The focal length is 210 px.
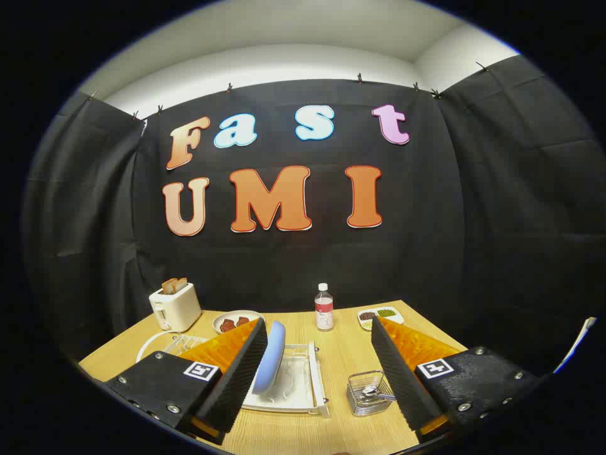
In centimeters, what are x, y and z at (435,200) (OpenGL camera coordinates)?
(56.3, 14.2, -74.5)

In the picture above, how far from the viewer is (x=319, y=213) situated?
80.5 centimetres

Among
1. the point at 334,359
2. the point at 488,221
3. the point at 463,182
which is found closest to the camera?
the point at 334,359

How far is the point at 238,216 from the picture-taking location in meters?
0.825

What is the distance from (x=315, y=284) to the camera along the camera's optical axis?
2.654 feet

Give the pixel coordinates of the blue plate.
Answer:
[269,357]

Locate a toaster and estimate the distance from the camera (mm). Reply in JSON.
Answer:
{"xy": [175, 305], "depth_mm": 534}

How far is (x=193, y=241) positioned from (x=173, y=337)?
1.612 feet

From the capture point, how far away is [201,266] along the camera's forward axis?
33.20 inches

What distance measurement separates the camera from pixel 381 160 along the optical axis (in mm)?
787

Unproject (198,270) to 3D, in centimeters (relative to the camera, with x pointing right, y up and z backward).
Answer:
(-48.3, -22.0, -84.5)

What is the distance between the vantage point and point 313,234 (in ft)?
2.653

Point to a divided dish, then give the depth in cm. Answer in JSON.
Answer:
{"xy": [384, 311], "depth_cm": 60.9}

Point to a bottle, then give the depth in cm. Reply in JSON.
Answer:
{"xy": [323, 308], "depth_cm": 53.9}

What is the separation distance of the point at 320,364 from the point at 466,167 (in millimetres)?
999

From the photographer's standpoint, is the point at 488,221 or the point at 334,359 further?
the point at 488,221

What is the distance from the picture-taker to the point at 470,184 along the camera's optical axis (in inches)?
25.73

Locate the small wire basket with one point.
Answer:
(367, 393)

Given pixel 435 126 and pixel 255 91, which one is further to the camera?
pixel 255 91

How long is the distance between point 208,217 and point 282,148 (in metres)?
0.456

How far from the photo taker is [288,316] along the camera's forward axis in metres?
0.710

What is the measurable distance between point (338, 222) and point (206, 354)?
2.467 ft

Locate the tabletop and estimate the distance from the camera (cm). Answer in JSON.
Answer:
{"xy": [343, 354], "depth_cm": 42.6}
